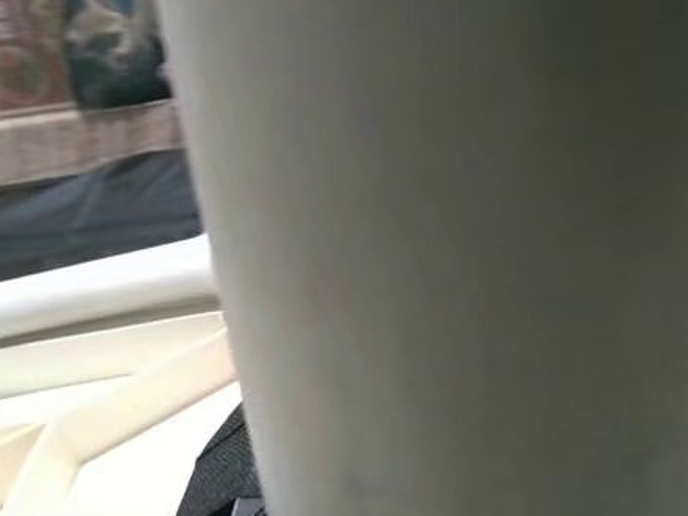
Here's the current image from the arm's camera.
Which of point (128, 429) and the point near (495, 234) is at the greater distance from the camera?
point (128, 429)
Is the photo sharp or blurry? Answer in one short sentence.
The photo is blurry, with little fine detail visible.
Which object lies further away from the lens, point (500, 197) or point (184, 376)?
point (184, 376)
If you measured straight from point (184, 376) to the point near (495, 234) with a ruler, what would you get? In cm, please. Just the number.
31.2
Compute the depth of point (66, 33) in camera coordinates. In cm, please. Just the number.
93.5
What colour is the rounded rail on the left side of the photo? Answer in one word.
White
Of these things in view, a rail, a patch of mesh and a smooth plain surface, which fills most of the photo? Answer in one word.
surface
